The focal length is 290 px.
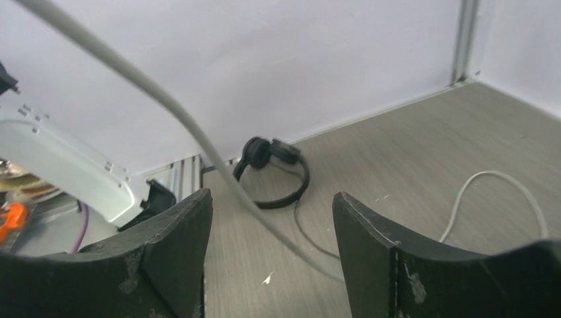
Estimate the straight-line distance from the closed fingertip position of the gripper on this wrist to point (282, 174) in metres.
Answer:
0.462

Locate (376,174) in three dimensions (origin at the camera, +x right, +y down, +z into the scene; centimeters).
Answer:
(19.0, 2.3, 54.4)

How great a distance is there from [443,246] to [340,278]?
36.0cm

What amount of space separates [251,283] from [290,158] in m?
0.259

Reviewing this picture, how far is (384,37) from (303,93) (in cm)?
22.6

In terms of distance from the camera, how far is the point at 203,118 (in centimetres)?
69.7

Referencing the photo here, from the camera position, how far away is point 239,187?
0.587 meters

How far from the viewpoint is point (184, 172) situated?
27.79 inches

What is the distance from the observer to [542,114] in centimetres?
55.6

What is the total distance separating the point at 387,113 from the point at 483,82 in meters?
0.255

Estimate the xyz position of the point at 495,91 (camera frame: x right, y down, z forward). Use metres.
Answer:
(0.503, -0.165, 0.652)

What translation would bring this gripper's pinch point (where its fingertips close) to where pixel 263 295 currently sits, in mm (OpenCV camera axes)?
(-17, 175, 266)

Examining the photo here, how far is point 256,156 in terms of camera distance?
610 mm

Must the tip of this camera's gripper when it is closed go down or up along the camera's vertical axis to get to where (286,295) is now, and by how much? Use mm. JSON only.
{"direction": "down", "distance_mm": 171}

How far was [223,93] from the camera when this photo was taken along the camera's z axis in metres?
0.670

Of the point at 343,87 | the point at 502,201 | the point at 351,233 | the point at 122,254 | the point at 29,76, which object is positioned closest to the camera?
the point at 122,254

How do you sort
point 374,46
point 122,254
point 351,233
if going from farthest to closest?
point 374,46
point 351,233
point 122,254

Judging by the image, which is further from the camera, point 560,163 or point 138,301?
point 560,163

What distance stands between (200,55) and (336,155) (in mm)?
360

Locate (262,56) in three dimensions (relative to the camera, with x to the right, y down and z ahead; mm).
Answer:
(-33, -236, 639)

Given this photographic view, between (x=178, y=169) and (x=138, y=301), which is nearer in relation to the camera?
(x=138, y=301)

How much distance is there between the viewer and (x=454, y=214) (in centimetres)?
43.7

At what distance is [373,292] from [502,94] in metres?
0.753

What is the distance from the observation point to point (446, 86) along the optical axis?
0.743 metres

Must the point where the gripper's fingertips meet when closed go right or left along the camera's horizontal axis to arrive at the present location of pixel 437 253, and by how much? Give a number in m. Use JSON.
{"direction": "right", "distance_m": 0.041}

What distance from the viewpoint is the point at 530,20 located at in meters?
0.555

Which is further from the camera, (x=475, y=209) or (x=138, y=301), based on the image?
(x=475, y=209)
